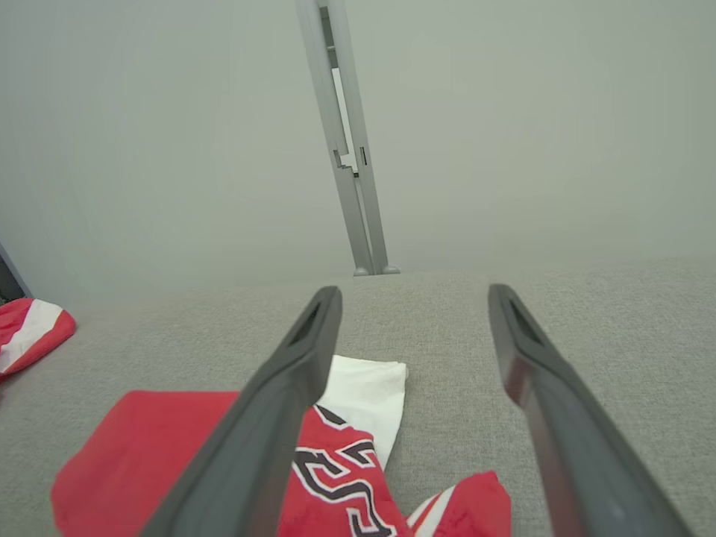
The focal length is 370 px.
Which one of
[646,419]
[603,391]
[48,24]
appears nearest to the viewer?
[646,419]

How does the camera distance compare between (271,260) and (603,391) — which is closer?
(603,391)

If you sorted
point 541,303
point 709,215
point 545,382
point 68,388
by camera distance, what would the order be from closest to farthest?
point 545,382, point 541,303, point 68,388, point 709,215

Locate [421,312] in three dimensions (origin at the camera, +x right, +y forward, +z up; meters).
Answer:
(0.068, 0.390, -0.047)

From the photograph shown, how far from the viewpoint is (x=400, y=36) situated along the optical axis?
61.9 centimetres

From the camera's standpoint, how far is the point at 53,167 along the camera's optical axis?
906mm

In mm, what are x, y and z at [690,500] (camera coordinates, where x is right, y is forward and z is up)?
(181, 177, -128)

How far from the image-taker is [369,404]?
275 millimetres

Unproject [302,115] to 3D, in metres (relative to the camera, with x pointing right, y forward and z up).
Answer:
(-0.104, 0.720, 0.293)

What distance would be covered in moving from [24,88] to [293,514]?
1.07 metres

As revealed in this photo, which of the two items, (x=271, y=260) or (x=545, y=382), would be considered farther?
(x=271, y=260)

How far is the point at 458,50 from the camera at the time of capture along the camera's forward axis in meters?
0.60

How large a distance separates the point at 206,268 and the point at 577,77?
0.87 m

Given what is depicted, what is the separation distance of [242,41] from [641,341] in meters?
0.77

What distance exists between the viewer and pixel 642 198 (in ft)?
2.06

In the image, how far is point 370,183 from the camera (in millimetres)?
747

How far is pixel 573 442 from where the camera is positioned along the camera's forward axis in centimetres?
6.0

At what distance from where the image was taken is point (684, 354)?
0.26m

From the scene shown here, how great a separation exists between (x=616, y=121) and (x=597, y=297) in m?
0.42

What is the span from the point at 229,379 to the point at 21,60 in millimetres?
910

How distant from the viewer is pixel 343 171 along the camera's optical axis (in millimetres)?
751

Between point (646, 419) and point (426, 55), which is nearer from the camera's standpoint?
point (646, 419)

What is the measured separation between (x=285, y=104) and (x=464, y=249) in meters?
0.45
